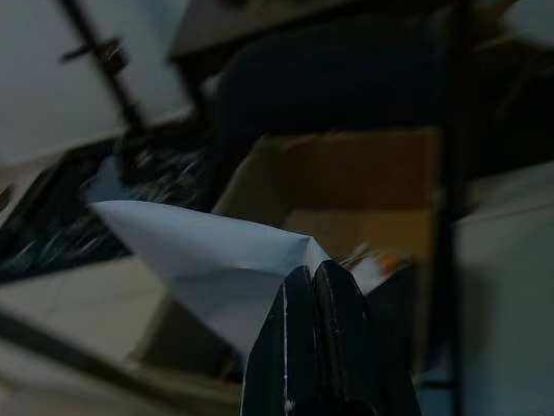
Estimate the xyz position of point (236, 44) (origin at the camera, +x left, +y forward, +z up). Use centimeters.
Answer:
(8.3, 86.5, 33.3)

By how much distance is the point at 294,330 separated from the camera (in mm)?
78

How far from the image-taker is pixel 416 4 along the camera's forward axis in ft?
2.778

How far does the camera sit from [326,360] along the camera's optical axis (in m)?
0.073

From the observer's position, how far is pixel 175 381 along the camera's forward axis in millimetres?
456

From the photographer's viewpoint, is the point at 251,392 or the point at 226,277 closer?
the point at 251,392

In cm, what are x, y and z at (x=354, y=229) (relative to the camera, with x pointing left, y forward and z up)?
(-13.9, 75.2, -3.9)

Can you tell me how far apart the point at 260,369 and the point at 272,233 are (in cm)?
5.1

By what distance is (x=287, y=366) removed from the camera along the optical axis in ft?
0.231

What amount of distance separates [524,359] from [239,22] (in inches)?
36.88

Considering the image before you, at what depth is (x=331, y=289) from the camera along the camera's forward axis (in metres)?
0.087

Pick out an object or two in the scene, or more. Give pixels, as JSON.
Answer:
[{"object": "cardboard box", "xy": [342, 179]}]

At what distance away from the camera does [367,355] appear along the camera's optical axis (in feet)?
0.239

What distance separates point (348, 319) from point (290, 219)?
73.5 centimetres

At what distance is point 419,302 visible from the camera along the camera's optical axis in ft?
1.567

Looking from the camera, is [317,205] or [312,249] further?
[317,205]

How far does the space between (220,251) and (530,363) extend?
0.950 metres

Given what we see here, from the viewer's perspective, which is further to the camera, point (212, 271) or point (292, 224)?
point (292, 224)
